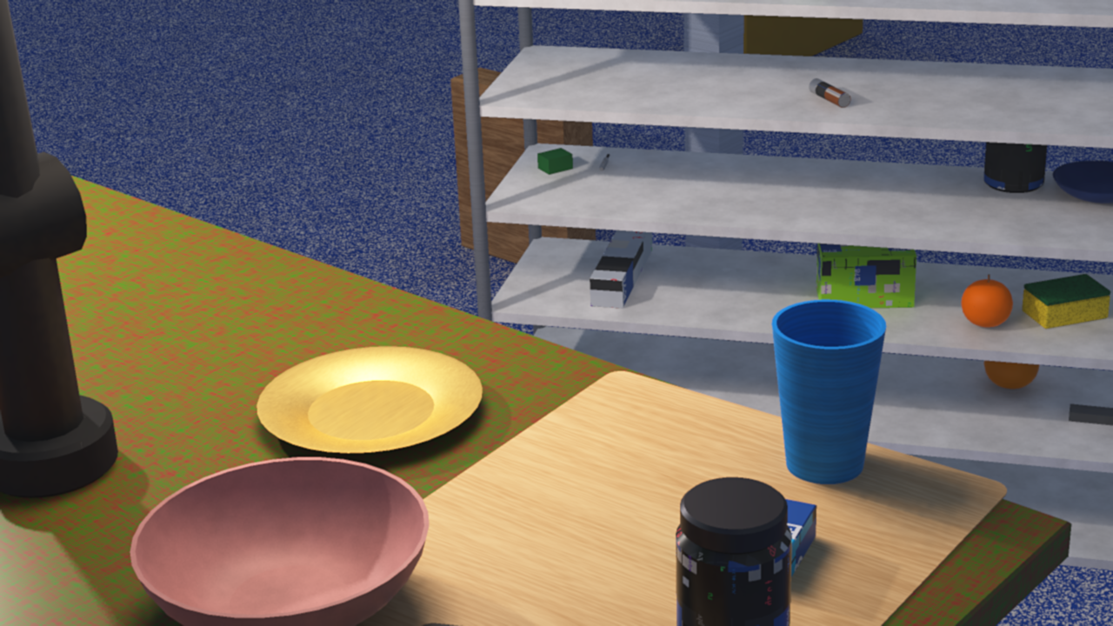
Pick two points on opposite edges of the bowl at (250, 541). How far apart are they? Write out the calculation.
Physical size ~ 17.3 cm
Edge pixels: (132, 541), (424, 541)
Size in the image = 424 - 132 = 292 px
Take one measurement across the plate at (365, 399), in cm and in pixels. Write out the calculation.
Physical size ~ 16.1 cm
Edge pixels: (258, 405), (481, 393)
Size in the image = sqrt((481 - 258)**2 + (405 - 393)**2) = 223 px
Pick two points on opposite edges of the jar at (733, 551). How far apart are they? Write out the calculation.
Physical size ~ 5.9 cm
Edge pixels: (676, 551), (790, 551)
Size in the image = 790 - 676 = 114 px
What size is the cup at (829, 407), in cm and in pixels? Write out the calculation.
Physical size ~ 12.2 cm
Edge pixels: (829, 300), (829, 483)
Size in the image = 483 - 300 = 183 px
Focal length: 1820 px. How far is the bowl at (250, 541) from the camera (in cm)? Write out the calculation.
Distance = focal length * physical size / size in the image = 1820 * 17.3 / 292 = 107.8 cm
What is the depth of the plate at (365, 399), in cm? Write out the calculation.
Distance = focal length * physical size / size in the image = 1820 * 16.1 / 223 = 131.4 cm
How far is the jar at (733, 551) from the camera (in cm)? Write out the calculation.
Distance = focal length * physical size / size in the image = 1820 * 5.9 / 114 = 94.2 cm
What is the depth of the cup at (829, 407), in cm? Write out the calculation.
Distance = focal length * physical size / size in the image = 1820 * 12.2 / 183 = 121.3 cm
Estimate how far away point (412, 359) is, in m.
1.372
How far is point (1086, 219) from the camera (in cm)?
217.7
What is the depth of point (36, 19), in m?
4.715
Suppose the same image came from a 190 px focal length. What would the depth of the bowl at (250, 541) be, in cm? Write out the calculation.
Distance = focal length * physical size / size in the image = 190 * 17.3 / 292 = 11.3 cm
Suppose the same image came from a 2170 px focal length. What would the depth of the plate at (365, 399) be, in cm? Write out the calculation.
Distance = focal length * physical size / size in the image = 2170 * 16.1 / 223 = 156.7 cm
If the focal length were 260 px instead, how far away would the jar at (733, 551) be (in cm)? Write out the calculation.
Distance = focal length * physical size / size in the image = 260 * 5.9 / 114 = 13.5 cm
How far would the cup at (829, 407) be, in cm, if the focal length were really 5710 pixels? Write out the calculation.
Distance = focal length * physical size / size in the image = 5710 * 12.2 / 183 = 380.7 cm
